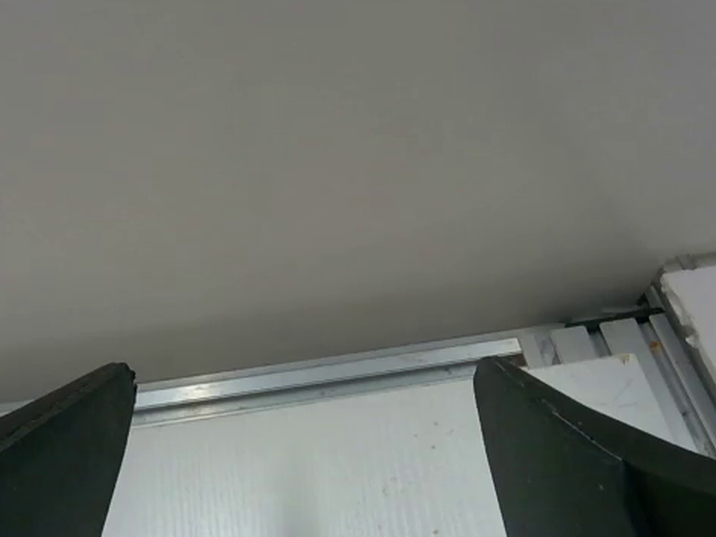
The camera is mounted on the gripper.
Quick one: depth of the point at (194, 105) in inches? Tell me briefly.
That's 8.3 inches.

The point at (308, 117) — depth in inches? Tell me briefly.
8.8 inches, roughly.

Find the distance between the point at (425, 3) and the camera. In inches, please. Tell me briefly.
Roughly 7.7 inches from the viewpoint.

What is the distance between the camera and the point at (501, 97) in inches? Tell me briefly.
The depth is 9.2 inches.

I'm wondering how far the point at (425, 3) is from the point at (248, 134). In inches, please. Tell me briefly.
I get 3.0 inches.

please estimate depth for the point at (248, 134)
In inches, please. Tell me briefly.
Looks like 8.8 inches.

